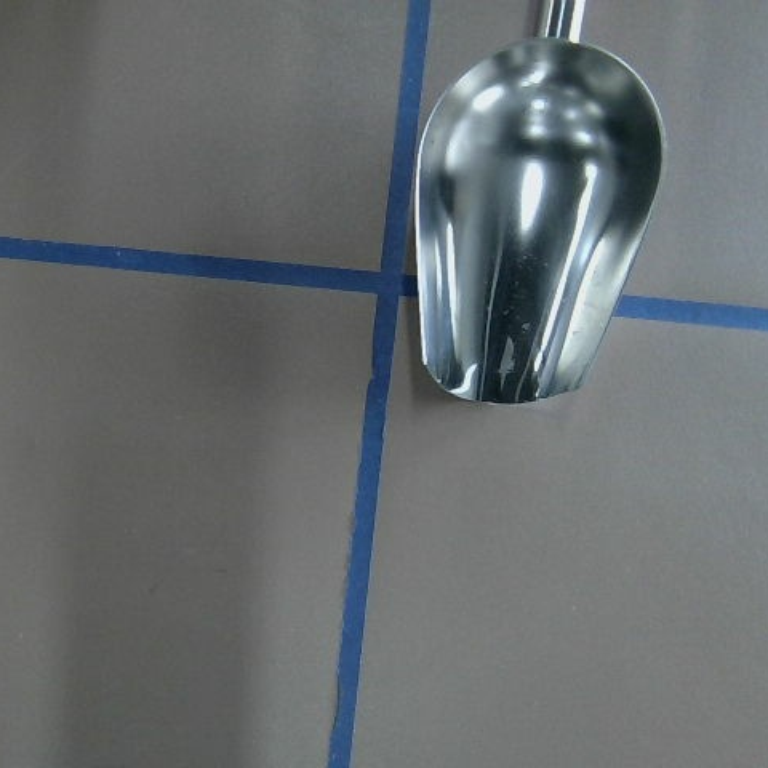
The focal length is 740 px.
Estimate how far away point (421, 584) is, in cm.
33.6
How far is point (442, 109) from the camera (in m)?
0.302
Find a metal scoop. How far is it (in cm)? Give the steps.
Position in the image: (541, 151)
Edges: (416, 185), (648, 216)
Size in the image = √((648 - 416)² + (216 - 185)²) = 234 px
Real size ≈ 9.4 cm
Depth = focal length × real size / size in the image = 740 × 9.4 / 234 = 29.7 cm
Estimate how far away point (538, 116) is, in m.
0.301
